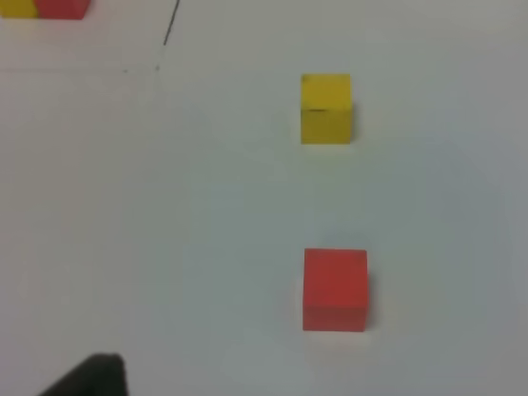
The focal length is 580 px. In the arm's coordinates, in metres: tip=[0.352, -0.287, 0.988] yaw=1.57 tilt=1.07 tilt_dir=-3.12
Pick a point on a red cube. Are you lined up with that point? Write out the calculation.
Red cube: pixel (335, 290)
Going straight down, the gripper lands: below the picture
Error right in the picture ~ 0.014 m
Error up in the picture ~ 0.140 m
Picture right, in the arm's axes = (cos(yaw), sin(yaw)) = (cos(1.57), sin(1.57)) = (0.001, 1.000)
Picture up, in the arm's axes = (-sin(yaw), cos(yaw)) = (-1.000, 0.001)
Move = error right * picture right + error up * picture up = 0.014 * (0.001, 1.000) + 0.140 * (-1.000, 0.001) = (-0.140, 0.014) m
Target = tip + move = (0.352, -0.287) + (-0.140, 0.014) = (0.212, -0.273) m
Length of the move = sqrt((-0.140)**2 + 0.014**2) = 0.141 m
Lined up (within 0.02 m)? 0.141 >= 0.02, so no
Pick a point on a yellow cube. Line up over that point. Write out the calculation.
Yellow cube: pixel (325, 108)
Going straight down, the gripper lands: below the picture
Error right in the picture ~ 0.015 m
Error up in the picture ~ 0.300 m
Picture right, in the arm's axes = (cos(yaw), sin(yaw)) = (cos(1.57), sin(1.57)) = (0.001, 1.000)
Picture up, in the arm's axes = (-sin(yaw), cos(yaw)) = (-1.000, 0.001)
Move = error right * picture right + error up * picture up = 0.015 * (0.001, 1.000) + 0.300 * (-1.000, 0.001) = (-0.300, 0.015) m
Target = tip + move = (0.352, -0.287) + (-0.300, 0.015) = (0.052, -0.272) m
Length of the move = sqrt((-0.300)**2 + 0.015**2) = 0.300 m
Lined up before moving (within 0.02 m)? 0.300 >= 0.02, so no
